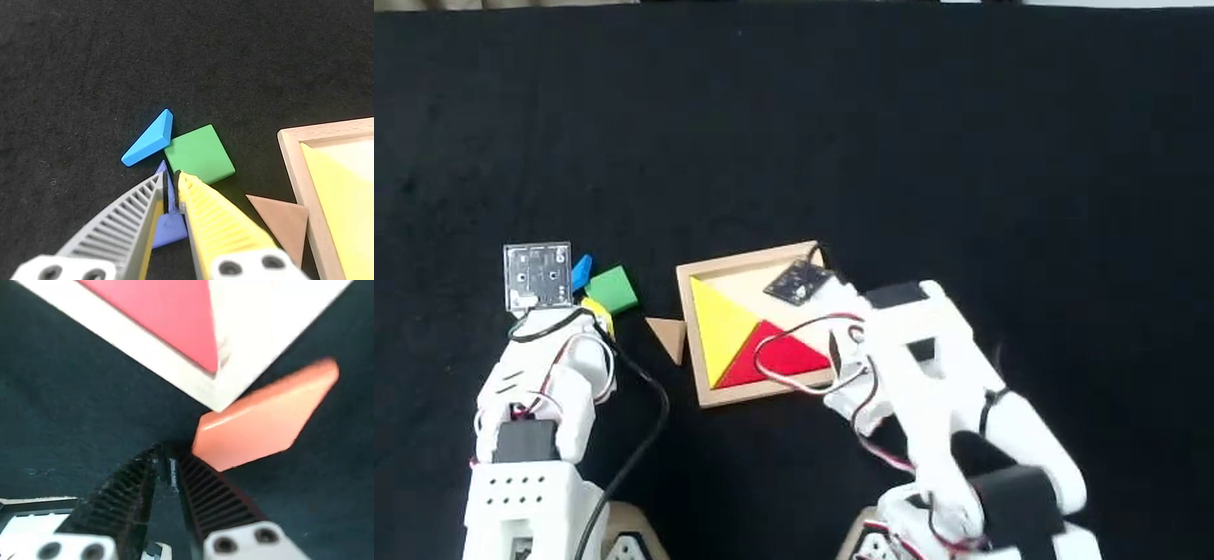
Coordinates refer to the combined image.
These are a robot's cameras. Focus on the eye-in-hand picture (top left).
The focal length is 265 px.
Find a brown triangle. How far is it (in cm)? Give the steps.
Location: (283, 218)
Opposite edges: (272, 232), (306, 208)
Apparent size = √((306 - 272)² + (232 - 208)²) = 42 px
Physical size ≈ 2.5 cm
Distance = focal length · physical size / apparent size = 265 · 2.5 / 42 = 15.8 cm
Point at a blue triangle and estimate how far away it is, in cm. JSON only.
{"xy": [148, 140], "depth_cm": 16.5}
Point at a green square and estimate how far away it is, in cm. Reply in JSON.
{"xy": [200, 154], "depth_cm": 16.7}
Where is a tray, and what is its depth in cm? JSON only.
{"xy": [296, 167], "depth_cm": 16.9}
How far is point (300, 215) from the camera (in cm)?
15.6
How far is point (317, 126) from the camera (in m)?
0.18
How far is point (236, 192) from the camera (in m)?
0.17
